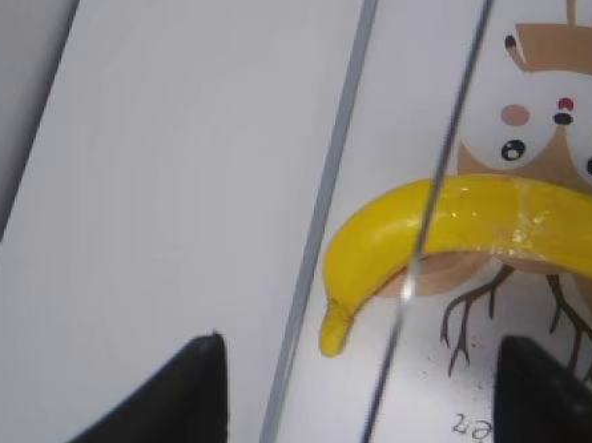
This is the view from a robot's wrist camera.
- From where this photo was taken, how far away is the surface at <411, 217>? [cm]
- Somewhere near 28.7 cm.
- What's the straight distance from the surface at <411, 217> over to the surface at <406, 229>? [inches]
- Around 0.2 in, point to point.
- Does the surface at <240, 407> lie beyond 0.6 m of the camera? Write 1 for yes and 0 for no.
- 0
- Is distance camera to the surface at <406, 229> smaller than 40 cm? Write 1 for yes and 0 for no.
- 1
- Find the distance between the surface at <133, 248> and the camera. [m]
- It's about 0.376 m away.
